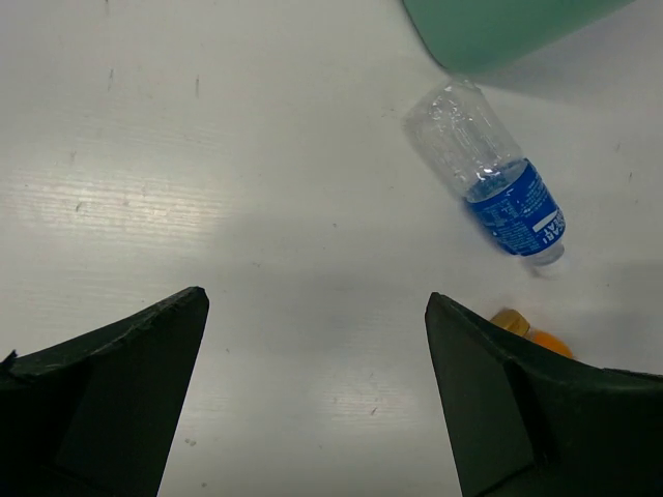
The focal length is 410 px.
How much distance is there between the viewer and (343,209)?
363 mm

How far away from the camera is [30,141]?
0.299m

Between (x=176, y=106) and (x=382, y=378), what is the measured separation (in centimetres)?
29.7

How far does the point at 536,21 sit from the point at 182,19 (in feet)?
0.862

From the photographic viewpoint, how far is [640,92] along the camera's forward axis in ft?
1.458

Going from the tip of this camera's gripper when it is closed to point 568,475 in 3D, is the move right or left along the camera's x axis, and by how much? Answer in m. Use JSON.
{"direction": "right", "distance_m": 0.044}

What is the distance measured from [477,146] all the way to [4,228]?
37.1cm

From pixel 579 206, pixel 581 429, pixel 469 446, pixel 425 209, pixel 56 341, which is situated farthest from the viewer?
pixel 579 206

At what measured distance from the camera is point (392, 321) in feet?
1.250

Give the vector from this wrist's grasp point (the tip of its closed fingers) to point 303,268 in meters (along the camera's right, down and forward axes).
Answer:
(-0.019, -0.002, 0.207)

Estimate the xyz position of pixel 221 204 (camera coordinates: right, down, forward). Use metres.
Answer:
(-0.091, -0.040, 0.336)

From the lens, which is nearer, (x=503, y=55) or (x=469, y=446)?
(x=469, y=446)

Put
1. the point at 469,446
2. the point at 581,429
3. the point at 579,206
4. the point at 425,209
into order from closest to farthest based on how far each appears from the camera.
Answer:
the point at 581,429
the point at 469,446
the point at 425,209
the point at 579,206

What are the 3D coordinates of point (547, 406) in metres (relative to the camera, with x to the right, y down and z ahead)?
(0.036, 0.025, 0.066)

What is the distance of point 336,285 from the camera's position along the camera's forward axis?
1.198 feet

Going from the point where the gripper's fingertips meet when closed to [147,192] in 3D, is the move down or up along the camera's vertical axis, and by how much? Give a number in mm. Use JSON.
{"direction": "up", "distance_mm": 65}

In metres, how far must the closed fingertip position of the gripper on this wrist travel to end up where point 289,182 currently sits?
0.216

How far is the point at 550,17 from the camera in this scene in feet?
0.867

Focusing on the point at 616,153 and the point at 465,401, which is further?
the point at 616,153

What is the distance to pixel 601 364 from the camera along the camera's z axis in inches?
17.72

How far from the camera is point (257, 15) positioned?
1.099 feet

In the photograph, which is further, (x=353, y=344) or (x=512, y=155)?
(x=353, y=344)

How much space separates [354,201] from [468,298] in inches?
5.93

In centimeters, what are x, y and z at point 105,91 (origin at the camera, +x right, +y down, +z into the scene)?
(-17.4, -12.4, 31.0)

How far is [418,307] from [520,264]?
121 mm

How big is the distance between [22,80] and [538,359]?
374 mm

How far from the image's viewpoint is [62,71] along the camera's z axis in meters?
0.302
